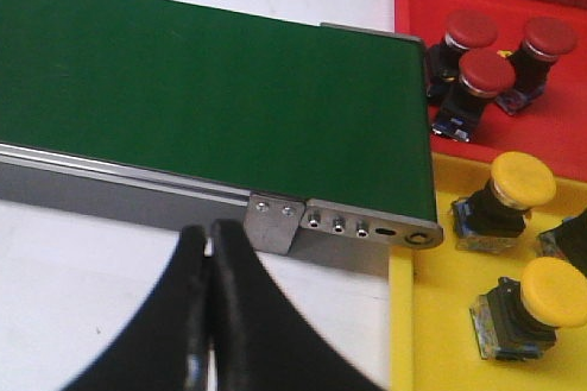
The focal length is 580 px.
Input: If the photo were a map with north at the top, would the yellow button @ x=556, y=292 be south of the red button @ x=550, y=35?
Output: Yes.
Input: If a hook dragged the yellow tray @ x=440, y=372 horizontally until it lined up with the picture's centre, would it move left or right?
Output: Left.
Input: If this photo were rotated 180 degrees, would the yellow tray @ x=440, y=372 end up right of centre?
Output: No.
